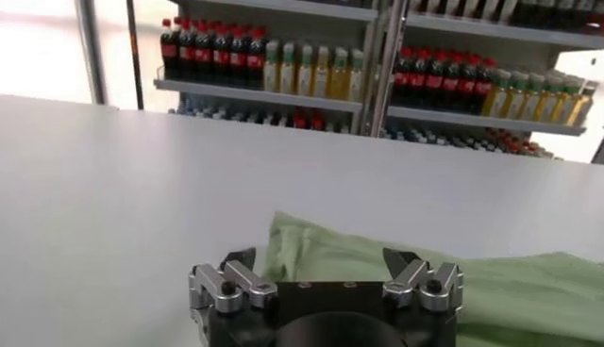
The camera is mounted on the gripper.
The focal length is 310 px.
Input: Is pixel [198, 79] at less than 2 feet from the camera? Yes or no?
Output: No.
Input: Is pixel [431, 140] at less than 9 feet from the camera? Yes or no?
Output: Yes.
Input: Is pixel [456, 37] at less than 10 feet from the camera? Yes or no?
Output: Yes.
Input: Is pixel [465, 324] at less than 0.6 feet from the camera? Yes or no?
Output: No.
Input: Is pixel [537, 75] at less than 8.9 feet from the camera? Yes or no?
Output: Yes.
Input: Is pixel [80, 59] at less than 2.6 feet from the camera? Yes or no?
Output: No.
